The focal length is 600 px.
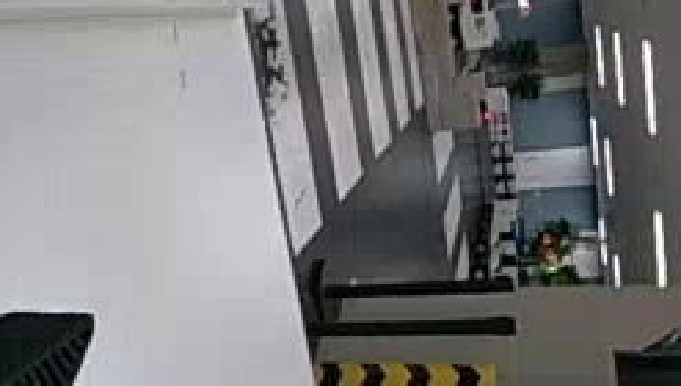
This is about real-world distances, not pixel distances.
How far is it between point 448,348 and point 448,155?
5.44 m

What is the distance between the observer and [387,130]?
4564 millimetres

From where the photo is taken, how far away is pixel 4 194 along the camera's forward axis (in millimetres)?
305

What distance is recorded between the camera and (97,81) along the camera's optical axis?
1.244 feet

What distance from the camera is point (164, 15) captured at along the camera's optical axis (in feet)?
1.48

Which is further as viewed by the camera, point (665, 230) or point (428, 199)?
point (665, 230)

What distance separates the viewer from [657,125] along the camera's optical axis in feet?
25.19

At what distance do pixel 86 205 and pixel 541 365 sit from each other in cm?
236.2

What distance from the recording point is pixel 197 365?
18.61 inches

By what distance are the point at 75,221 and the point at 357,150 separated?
134.10 inches

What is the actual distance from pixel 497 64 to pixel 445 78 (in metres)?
5.83

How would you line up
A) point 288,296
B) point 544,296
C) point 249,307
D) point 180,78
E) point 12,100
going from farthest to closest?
1. point 544,296
2. point 288,296
3. point 249,307
4. point 180,78
5. point 12,100

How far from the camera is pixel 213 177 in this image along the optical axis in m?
0.51

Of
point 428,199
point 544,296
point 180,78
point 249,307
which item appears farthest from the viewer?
point 428,199

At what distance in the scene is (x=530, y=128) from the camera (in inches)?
499.62

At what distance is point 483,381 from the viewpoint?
7.880ft

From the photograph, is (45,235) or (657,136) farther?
(657,136)

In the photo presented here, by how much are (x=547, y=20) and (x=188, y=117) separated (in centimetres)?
1276.4

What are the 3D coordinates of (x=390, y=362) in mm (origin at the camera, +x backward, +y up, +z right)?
(-2561, -699, 203)

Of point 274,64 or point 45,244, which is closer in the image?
point 45,244

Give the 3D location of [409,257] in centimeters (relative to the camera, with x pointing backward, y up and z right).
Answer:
(-502.8, -52.4, 56.3)

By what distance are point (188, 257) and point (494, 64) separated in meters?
12.75

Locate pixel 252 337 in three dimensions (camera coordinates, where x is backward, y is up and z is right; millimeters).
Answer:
(-562, -132, -82)
